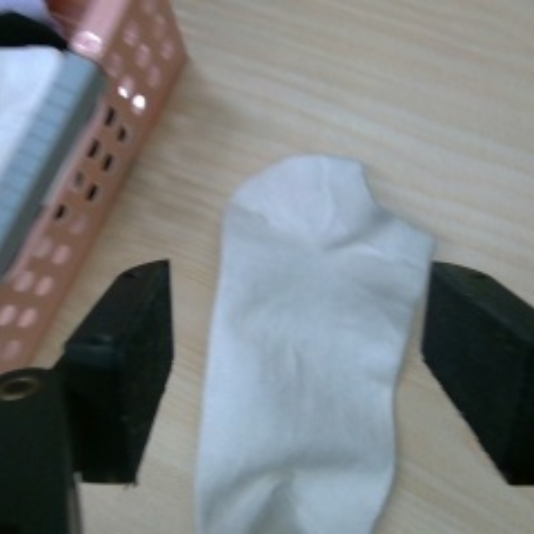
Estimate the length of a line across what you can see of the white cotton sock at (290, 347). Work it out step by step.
Real size: about 8.1 cm
Edges: (212, 338), (400, 360)
Size in pixels = sqrt((400 - 212)^2 + (360 - 338)^2) = 189 px
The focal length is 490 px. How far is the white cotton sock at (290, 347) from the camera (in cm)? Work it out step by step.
Distance from the camera = focal length * real size / size in pixels = 490 * 8.1 / 189 = 21.0 cm
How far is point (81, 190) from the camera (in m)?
0.197
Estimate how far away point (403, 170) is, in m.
0.219
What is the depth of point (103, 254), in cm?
22.8
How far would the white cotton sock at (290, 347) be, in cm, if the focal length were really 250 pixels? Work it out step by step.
Distance from the camera = focal length * real size / size in pixels = 250 * 8.1 / 189 = 10.7 cm
